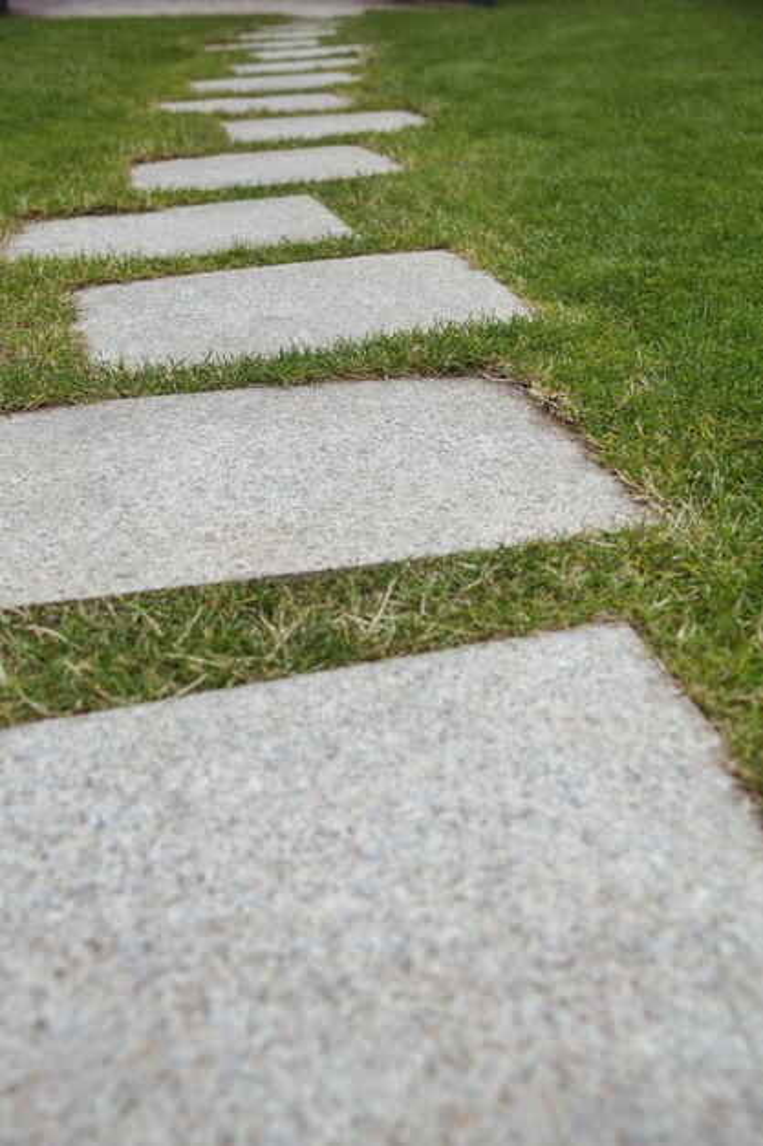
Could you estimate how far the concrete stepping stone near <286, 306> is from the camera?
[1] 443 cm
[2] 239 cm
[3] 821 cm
2
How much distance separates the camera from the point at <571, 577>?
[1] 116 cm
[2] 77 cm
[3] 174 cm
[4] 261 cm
3
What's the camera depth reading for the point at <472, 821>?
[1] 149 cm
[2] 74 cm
1
